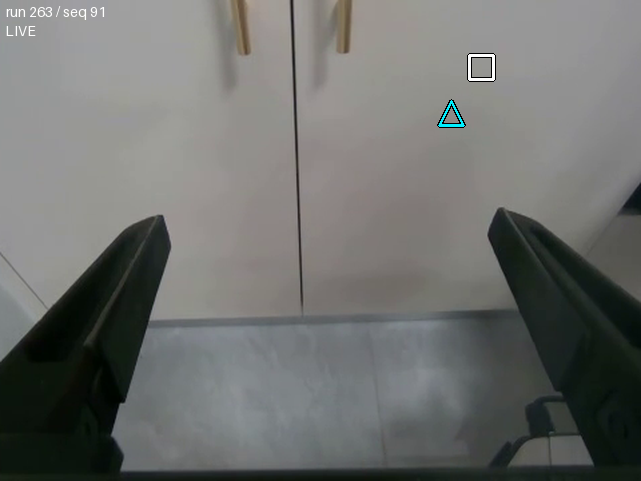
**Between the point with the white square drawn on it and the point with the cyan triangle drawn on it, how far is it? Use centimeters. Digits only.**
4.9

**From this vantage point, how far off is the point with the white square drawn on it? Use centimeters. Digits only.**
39.0

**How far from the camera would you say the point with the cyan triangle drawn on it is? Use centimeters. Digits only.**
42.4

